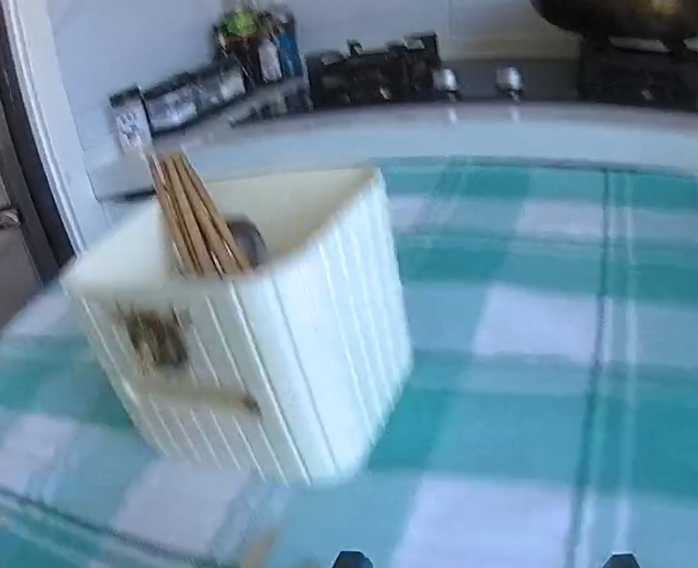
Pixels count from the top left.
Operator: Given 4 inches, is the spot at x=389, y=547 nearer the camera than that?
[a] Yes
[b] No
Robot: [b]
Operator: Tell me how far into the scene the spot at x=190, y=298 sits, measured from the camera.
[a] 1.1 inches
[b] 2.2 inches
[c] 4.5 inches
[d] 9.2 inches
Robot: [d]
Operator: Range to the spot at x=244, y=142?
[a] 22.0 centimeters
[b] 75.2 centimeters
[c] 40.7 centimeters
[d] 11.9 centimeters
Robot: [b]
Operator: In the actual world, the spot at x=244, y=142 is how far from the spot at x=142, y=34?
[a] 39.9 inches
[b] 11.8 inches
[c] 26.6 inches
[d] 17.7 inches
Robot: [d]
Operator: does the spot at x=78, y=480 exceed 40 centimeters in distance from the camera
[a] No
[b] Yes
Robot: [a]
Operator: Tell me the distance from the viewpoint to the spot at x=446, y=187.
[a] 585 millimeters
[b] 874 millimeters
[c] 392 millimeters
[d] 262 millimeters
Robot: [a]
